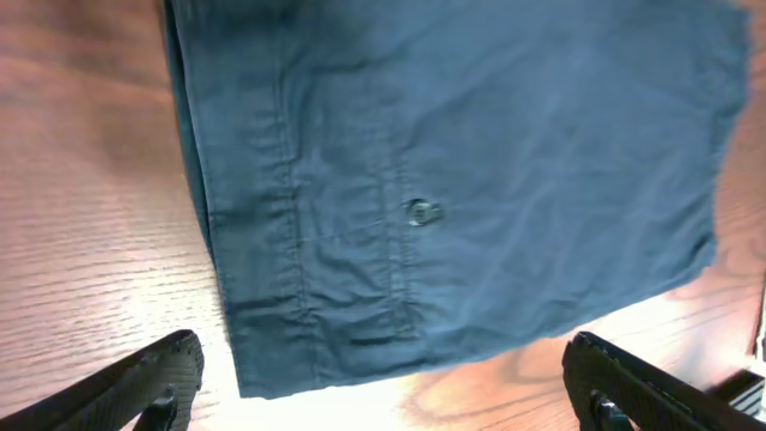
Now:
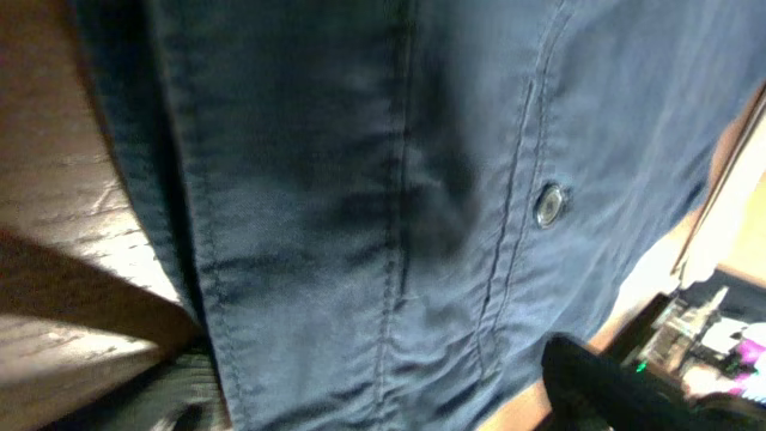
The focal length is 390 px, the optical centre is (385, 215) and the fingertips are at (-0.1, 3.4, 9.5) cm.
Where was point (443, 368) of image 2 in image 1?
[352, 310]
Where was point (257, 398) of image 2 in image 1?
[234, 284]
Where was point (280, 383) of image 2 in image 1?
[245, 279]
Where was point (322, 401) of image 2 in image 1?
[268, 299]
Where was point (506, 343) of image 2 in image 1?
[420, 316]
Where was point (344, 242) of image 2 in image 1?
[267, 207]
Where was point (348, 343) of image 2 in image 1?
[275, 262]
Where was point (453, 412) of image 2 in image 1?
[366, 347]
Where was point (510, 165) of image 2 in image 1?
[376, 186]
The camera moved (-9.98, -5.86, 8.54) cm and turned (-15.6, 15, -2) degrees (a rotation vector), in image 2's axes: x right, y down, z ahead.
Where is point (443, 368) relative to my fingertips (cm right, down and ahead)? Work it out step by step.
Match in image 1: (352, 310)
Lens distortion: small
Without the rotation = (352, 310) rotated by (15.6, -15, 2) degrees = (245, 201)
Shift in x = 245 - 443 = -198 px
Pixels from centre = 245 - 385 = -140 px
Depth = (focal length * move right - pixels from centre * move ahead) / shift = (390 * (-9.98) - (-140) * 8.54) / (-198) = (-3892.2 - (-1195.6)) / (-198) = -2696.6 / (-198) = 13.6 cm
Right of the camera = (x - centre x) * depth / focal length = (443 - 385) * 13.6 / 390 = 2.0 cm
Down from the camera = (y - centre y) * depth / focal length = (368 - 215) * 13.6 / 390 = 5.3 cm
From the fingertips = (right, down, depth) - fingertips = (2.0, 5.3, 13.6) - (-0.1, 3.4, 9.5) = (2.1, 1.9, 4.1) cm
Would the fingertips close on that exact spot? no
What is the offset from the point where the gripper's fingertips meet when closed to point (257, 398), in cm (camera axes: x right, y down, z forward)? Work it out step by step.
Match in image 1: (234, 284)
Lens distortion: small
Without the rotation = (234, 284) rotated by (15.6, -15, 2) degrees = (101, 171)
Shift in y = 171 - 398 = -227 px
Pixels from centre = 171 - 215 = -44 px
Depth = (focal length * move down - pixels from centre * move ahead) / shift = (390 * (-5.86) - (-44) * 8.54) / (-227) = (-2285.4 - (-375.76)) / (-227) = -1909.64 / (-227) = 8.4 cm
Right of the camera = (x - centre x) * depth / focal length = (257 - 385) * 8.4 / 390 = -2.8 cm
Down from the camera = (y - centre y) * depth / focal length = (398 - 215) * 8.4 / 390 = 3.9 cm
From the fingertips = (right, down, depth) - fingertips = (-2.8, 3.9, 8.4) - (-0.1, 3.4, 9.5) = (-2.7, 0.5, -1.1) cm
Would the fingertips close on that exact spot? maybe
